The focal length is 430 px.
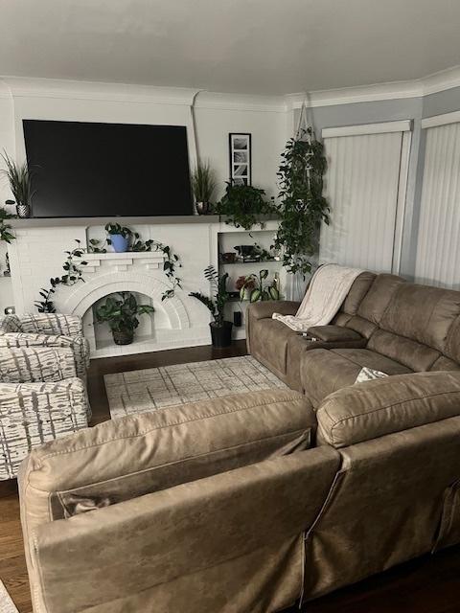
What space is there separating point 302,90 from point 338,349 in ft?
8.84

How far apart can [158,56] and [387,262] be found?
2.94m

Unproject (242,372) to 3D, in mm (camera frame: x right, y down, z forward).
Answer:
(122, 621, 4023)

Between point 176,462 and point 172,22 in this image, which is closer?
point 176,462

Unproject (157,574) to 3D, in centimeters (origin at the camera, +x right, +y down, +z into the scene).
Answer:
(-21, 77, 122)

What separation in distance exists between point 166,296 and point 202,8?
109 inches

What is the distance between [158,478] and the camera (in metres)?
1.22

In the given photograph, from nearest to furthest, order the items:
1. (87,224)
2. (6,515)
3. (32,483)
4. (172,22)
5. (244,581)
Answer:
(32,483) < (244,581) < (6,515) < (172,22) < (87,224)

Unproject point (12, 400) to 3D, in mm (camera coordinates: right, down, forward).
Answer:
(-1051, 457, 2061)

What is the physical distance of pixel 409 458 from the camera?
1.42 meters

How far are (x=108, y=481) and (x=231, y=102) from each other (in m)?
4.35

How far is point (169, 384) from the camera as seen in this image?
3752 millimetres

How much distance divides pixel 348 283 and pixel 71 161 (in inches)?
114

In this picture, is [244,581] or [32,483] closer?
[32,483]

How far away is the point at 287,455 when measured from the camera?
1351mm

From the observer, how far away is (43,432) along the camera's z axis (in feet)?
7.10

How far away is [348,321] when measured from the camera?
12.3 feet

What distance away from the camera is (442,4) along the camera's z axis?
2.40m

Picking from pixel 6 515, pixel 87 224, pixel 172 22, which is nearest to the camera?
pixel 6 515

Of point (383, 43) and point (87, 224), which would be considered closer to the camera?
point (383, 43)

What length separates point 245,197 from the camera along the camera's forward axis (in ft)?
14.7

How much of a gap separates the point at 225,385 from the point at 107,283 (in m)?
1.69

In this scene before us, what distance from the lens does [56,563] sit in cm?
104
